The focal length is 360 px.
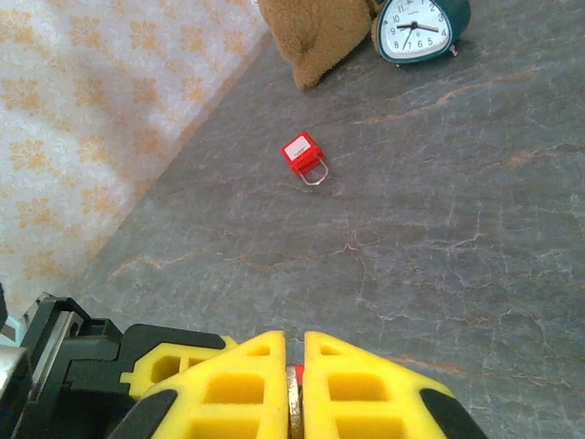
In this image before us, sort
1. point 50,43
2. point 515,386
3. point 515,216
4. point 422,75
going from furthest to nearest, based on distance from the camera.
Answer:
1. point 50,43
2. point 422,75
3. point 515,216
4. point 515,386

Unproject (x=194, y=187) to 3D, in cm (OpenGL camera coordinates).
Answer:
(-15.3, 4.3, -53.8)

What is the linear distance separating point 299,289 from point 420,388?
25.9cm

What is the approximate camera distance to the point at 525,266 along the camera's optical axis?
22.9cm

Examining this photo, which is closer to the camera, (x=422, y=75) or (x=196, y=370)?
(x=196, y=370)

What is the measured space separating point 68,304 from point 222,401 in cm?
10.3

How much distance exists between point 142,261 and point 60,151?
0.27m

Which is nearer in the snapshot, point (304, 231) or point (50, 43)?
point (304, 231)

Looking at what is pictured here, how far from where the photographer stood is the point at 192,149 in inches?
24.54

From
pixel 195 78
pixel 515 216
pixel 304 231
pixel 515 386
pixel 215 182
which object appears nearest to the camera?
pixel 515 386

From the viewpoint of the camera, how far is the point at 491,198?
0.27 m

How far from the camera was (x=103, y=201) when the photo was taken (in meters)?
0.66

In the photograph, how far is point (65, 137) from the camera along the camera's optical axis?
0.59 m

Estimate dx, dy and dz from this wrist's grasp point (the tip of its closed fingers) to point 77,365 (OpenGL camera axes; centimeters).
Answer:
(-7.9, -1.9, -3.4)

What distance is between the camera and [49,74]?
56.2 centimetres

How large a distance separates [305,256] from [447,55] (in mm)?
274

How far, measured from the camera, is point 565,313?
204 mm

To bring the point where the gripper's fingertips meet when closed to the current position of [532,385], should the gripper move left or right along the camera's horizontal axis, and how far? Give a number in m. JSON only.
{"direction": "right", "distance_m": 0.129}

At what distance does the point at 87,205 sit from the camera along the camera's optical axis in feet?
2.10

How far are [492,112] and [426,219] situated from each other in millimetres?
119

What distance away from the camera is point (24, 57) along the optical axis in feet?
1.76

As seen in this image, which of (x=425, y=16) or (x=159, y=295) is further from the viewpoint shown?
(x=159, y=295)

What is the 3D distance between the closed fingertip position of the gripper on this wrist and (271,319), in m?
0.23

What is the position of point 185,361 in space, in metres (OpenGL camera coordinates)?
(-0.044, -0.057, -0.139)

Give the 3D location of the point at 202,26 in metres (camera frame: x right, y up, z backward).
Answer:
(-0.185, 0.376, -0.701)

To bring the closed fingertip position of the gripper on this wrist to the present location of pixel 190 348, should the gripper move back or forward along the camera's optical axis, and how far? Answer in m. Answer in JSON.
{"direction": "forward", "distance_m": 0.048}

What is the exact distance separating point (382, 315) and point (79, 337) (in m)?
0.20
